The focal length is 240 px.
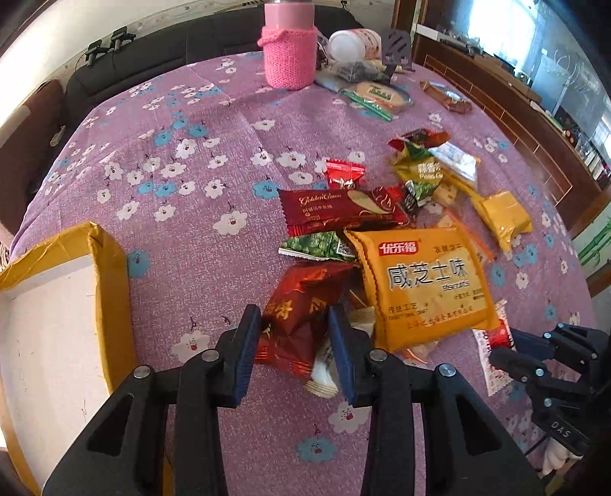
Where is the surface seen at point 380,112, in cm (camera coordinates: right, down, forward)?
(11.6, -18.5, 26.2)

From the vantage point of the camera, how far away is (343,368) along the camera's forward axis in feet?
0.255

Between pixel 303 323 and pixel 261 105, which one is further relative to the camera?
pixel 261 105

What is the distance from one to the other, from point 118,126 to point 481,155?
56.2 centimetres

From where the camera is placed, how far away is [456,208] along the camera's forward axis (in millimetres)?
189

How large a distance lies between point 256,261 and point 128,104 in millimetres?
455

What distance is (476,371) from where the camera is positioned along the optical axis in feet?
0.398

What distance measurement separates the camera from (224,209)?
0.184 meters

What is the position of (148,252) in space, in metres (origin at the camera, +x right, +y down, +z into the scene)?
(-0.117, 0.002, 0.165)

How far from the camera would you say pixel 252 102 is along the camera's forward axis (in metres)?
0.263

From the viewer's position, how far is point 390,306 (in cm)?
10.9

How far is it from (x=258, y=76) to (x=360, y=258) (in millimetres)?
380

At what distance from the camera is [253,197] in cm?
19.0

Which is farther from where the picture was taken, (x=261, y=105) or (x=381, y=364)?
(x=261, y=105)

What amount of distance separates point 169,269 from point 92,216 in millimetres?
134

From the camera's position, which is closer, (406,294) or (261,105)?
(406,294)

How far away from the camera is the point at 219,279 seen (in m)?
0.156

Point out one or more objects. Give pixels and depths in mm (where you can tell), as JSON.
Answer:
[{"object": "dark red crinkly packet", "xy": [301, 309], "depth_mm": 115}, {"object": "yellow-edged box", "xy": [57, 301]}, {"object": "purple floral cloth", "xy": [190, 126], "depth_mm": 220}, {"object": "maroon wafer bar", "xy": [336, 210], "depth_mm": 137}]
